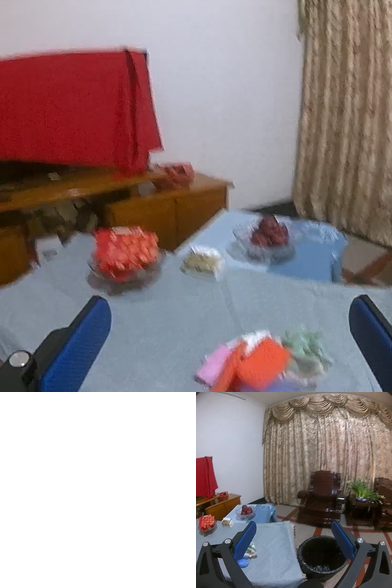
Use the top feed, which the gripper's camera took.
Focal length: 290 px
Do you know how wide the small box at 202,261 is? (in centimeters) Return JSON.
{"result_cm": 9.8}
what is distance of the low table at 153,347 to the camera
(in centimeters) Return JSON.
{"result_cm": 65.0}
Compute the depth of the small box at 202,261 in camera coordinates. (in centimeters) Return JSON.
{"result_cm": 96.0}
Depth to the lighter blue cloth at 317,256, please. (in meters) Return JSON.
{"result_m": 1.128}
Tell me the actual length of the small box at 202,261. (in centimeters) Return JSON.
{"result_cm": 13.9}
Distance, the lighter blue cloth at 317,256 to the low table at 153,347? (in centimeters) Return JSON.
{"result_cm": 73.5}
